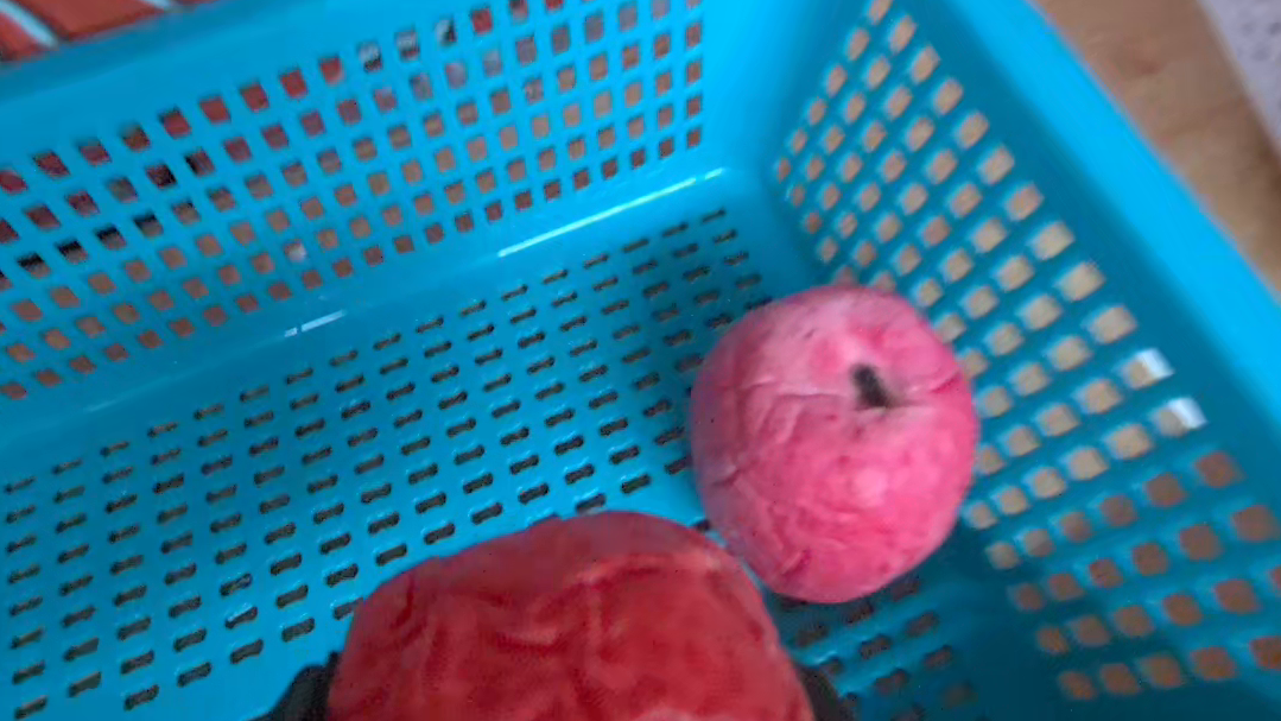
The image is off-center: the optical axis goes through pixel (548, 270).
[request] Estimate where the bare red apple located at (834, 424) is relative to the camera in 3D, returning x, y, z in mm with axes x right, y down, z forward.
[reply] [60, 36, 181]
